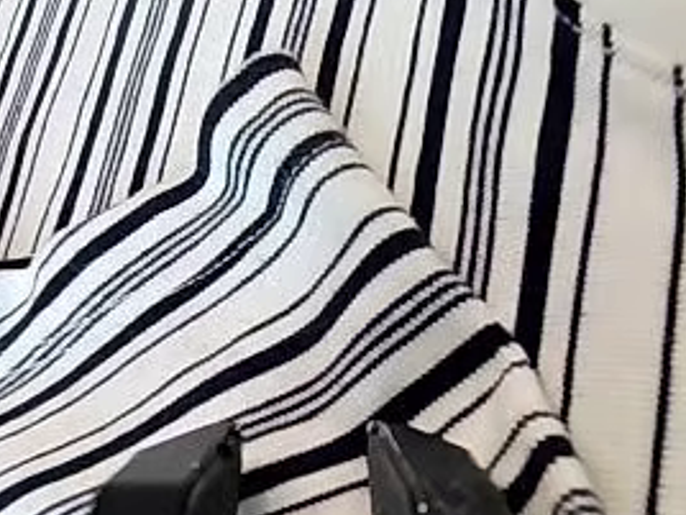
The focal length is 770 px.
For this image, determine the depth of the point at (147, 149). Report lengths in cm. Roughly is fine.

about 16 centimeters

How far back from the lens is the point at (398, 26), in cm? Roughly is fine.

about 15 centimeters

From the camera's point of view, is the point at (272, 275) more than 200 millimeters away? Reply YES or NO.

NO

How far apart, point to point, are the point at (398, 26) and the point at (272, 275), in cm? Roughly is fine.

about 5 centimeters

